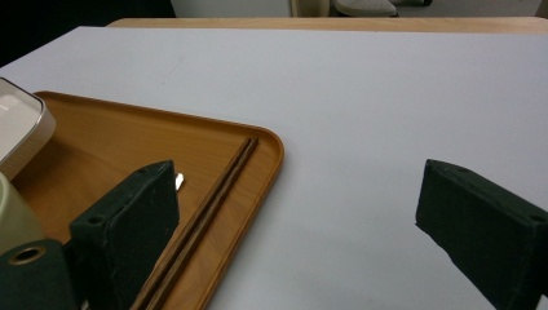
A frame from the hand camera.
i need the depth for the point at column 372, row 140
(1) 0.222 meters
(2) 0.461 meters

1

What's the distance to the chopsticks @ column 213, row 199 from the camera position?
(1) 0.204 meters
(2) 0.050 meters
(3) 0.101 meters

1

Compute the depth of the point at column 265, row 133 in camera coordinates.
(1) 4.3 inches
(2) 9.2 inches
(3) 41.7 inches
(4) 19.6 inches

2

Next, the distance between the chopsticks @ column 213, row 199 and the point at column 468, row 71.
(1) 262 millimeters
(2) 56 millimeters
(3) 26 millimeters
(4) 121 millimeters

1

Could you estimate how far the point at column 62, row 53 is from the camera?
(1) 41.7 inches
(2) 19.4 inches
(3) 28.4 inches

2

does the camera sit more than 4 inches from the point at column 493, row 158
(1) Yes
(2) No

1

